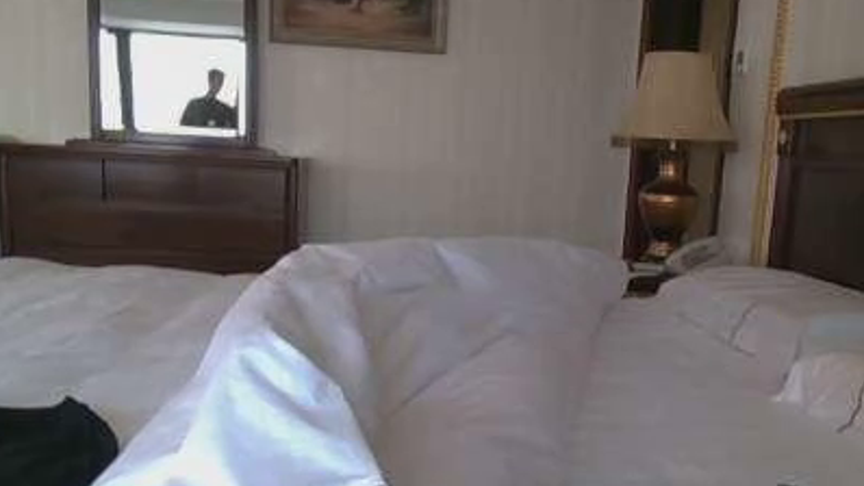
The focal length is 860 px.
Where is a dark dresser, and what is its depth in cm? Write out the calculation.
Position in the image: (79, 200)
Edge pixels: (0, 200), (300, 213)
Apparent span = √((300 − 0)² + (213 − 200)²) = 300 px
Actual span ≈ 114.2 cm
Distance from the camera = focal length × actual span ÷ apparent span = 860 × 114.2 ÷ 300 = 327.4 cm
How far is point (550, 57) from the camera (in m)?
4.066
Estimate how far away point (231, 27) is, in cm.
375.9
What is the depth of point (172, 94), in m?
3.770
